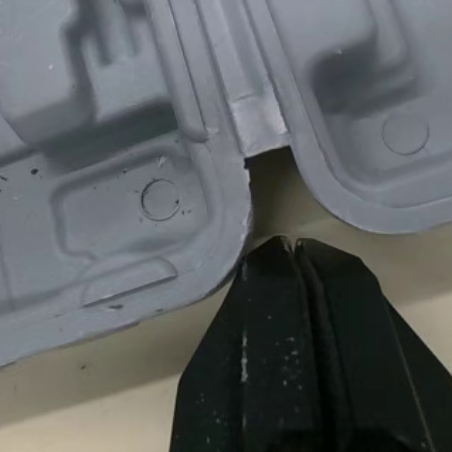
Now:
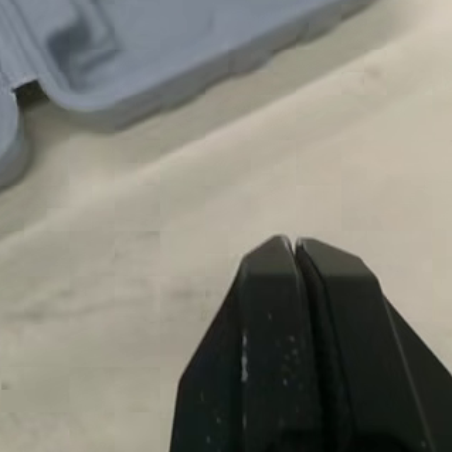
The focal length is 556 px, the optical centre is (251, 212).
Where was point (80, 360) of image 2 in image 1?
out of view
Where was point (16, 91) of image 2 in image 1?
[251, 163]
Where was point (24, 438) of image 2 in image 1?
out of view
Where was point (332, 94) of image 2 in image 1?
out of view
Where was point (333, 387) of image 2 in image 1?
on the gripper
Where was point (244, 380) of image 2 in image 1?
on the gripper
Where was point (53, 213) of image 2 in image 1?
hidden
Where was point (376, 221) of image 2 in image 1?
out of view
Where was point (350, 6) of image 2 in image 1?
out of view
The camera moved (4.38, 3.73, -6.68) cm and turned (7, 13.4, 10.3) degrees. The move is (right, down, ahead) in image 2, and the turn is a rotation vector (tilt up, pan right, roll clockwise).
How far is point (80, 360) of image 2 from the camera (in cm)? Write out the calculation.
Same point in image 1: out of view, so can't triangulate
Depth ≈ 15.0 cm
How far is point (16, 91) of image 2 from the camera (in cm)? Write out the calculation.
Same point in image 1: (251, 163)
Lens distortion: small
With the camera's turn undone = (251, 163) rotated by (-7, -13.4, -10.3) degrees = (116, 243)
Disparity in y = 243 − 91 = 152 px
Pixels from centre = 243 − 212 = 31 px
Depth = (focal length × move down − pixels from centre × move ahead) / disparity = (556 × 3.73 − 31 × (-6.68)) / 152 = (2073.88 − (-207.08)) / 152 = 2280.96 / 152 = 15.0 cm
